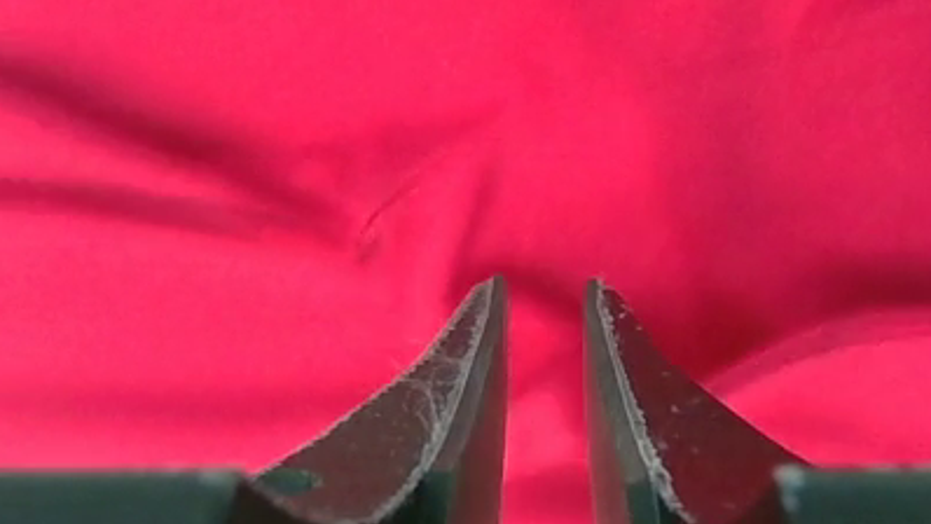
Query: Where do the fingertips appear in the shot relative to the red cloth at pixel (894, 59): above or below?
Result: below
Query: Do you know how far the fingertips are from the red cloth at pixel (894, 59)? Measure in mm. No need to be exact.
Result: 95
